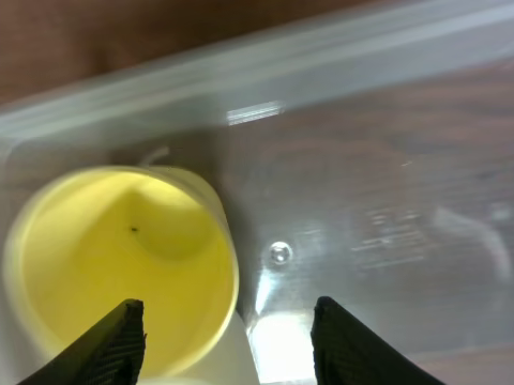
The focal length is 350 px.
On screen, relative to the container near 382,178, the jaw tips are lower.
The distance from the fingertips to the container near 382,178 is 13.9 cm.
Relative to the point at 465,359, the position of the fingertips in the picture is higher.
